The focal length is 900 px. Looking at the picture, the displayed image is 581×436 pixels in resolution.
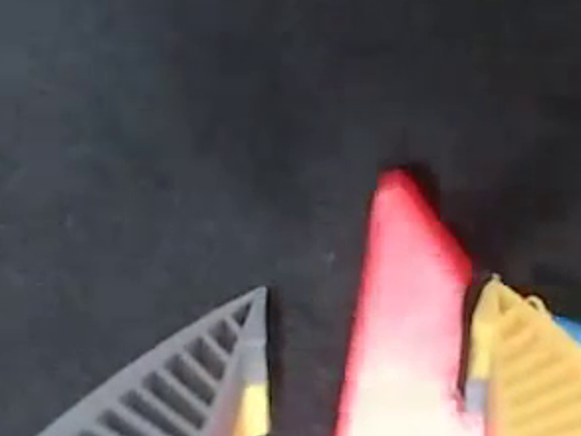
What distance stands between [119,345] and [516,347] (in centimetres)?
6.1

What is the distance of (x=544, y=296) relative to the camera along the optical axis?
0.413ft

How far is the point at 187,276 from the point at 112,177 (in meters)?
0.018

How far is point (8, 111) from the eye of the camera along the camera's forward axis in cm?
13.0

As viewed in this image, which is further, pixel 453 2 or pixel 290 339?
pixel 290 339

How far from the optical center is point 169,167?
0.421ft

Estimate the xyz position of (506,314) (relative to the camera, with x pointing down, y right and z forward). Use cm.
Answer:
(1.3, 2.9, 12.1)

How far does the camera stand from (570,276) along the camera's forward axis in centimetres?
12.4

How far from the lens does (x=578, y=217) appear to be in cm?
12.1

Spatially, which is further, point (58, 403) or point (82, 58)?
point (58, 403)

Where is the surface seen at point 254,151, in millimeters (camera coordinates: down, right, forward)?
(-9, -5, 125)

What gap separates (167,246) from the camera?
5.22 inches

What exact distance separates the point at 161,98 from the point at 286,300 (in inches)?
1.35

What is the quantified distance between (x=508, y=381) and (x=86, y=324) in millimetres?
66

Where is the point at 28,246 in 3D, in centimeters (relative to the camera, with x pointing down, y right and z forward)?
(0.4, -3.9, 13.7)

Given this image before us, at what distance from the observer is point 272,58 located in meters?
0.120

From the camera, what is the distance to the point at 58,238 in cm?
13.5

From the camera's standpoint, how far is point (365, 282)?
0.423 feet

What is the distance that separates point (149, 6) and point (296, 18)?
0.065 ft

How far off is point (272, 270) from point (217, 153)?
1.9 centimetres
